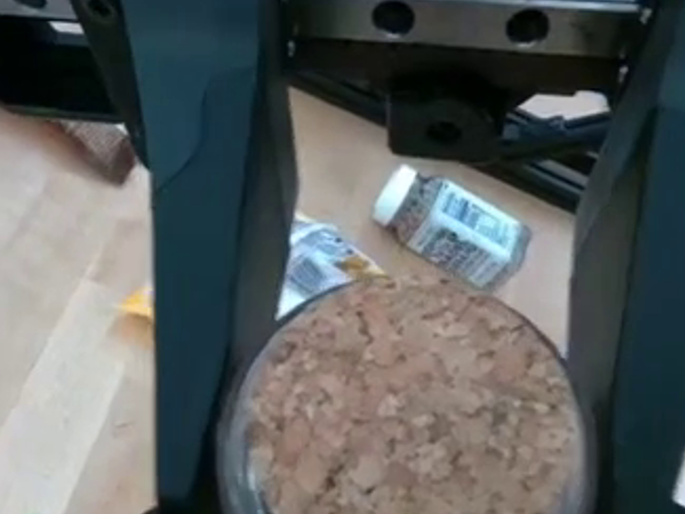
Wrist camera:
1. by how far is the cork lid @ (416, 437) above or below the gripper axis in the wrist cam image
a: down: 0.028 metres
b: up: 0.028 metres
b: up: 0.028 metres
2. What distance is the cork lid @ (416, 437) from the camera at?
a: 0.129 metres
b: 0.188 metres
c: 0.089 metres
d: 0.061 metres
d: 0.061 metres
